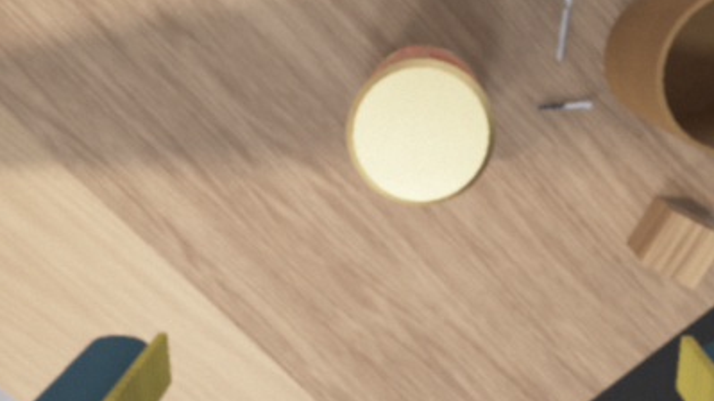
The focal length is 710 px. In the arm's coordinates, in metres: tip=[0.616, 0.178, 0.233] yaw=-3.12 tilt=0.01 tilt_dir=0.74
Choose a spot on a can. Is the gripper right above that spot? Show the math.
Can: at (421, 127)
Spot straight below the gripper: (426, 129)
Offset right in the image ≈ -0.003 m
Offset up in the image ≈ 0.001 m
Image right, in the arm's axes = (cos(yaw), sin(yaw)) = (cos(-3.12), sin(-3.12)) = (-1.000, -0.022)
Image up, in the arm's axes = (-sin(yaw), cos(yaw)) = (0.022, -1.000)
Move = offset right × image right + offset up × image up = -0.003 × (-1.000, -0.022) + 0.001 × (0.022, -1.000) = (0.003, -0.001) m
New position = tip + move = (0.616, 0.178) + (0.003, -0.001) = (0.619, 0.177) m
Distance to move = √(0.003² + (-0.001)²) = 0.003 m
Lined up (within 0.02 m)? 0.003 < 0.02, so yes
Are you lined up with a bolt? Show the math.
Bolt: at (566, 106)
Spot straight below the gripper: (426, 129)
Offset right in the image ≈ 0.088 m
Offset up in the image ≈ -0.004 m
Image right, in the arm's axes = (cos(yaw), sin(yaw)) = (cos(-3.12), sin(-3.12)) = (-1.000, -0.022)
Image up, in the arm's axes = (-sin(yaw), cos(yaw)) = (0.022, -1.000)
Move = offset right × image right + offset up × image up = 0.088 × (-1.000, -0.022) + (-0.004) × (0.022, -1.000) = (-0.088, 0.002) m
New position = tip + move = (0.616, 0.178) + (-0.088, 0.002) = (0.528, 0.180) m
Distance to move = √((-0.088)² + 0.002²) = 0.088 m
Lined up (within 0.02 m)? 0.088 ≥ 0.02, so no
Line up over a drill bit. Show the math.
Drill bit: at (568, 4)
Spot straight below the gripper: (426, 129)
Offset right in the image ≈ 0.085 m
Offset up in the image ≈ 0.058 m
Image right, in the arm's axes = (cos(yaw), sin(yaw)) = (cos(-3.12), sin(-3.12)) = (-1.000, -0.022)
Image up, in the arm's axes = (-sin(yaw), cos(yaw)) = (0.022, -1.000)
Move = offset right × image right + offset up × image up = 0.085 × (-1.000, -0.022) + 0.058 × (0.022, -1.000) = (-0.084, -0.060) m
New position = tip + move = (0.616, 0.178) + (-0.084, -0.060) = (0.532, 0.118) m
Distance to move = √((-0.084)² + (-0.060)²) = 0.103 m
Lined up to begin with (within 0.02 m)? 0.103 ≥ 0.02, so no
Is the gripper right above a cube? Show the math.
Cube: at (675, 242)
Spot straight below the gripper: (426, 129)
Offset right in the image ≈ 0.152 m
Offset up in the image ≈ -0.082 m
Image right, in the arm's axes = (cos(yaw), sin(yaw)) = (cos(-3.12), sin(-3.12)) = (-1.000, -0.022)
Image up, in the arm's axes = (-sin(yaw), cos(yaw)) = (0.022, -1.000)
Move = offset right × image right + offset up × image up = 0.152 × (-1.000, -0.022) + (-0.082) × (0.022, -1.000) = (-0.154, 0.079) m
New position = tip + move = (0.616, 0.178) + (-0.154, 0.079) = (0.462, 0.257) m
Distance to move = √((-0.154)² + 0.079²) = 0.173 m
Lined up (within 0.02 m)? 0.173 ≥ 0.02, so no
